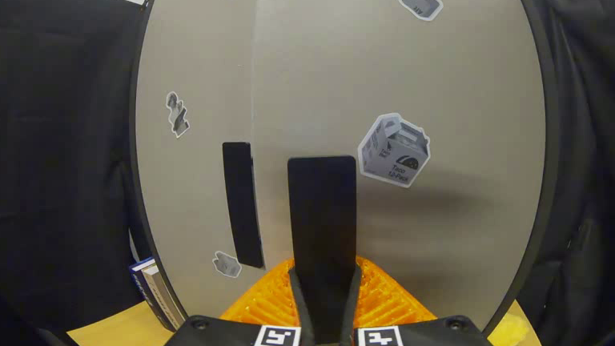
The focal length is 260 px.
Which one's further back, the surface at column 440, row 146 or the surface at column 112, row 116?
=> surface at column 112, row 116
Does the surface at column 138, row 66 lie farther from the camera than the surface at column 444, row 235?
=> yes
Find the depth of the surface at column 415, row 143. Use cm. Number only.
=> 19.0
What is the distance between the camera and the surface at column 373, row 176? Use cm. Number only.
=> 20.4
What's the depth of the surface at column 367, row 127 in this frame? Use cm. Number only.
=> 19.8
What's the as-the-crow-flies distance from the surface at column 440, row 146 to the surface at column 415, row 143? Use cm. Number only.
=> 2.2
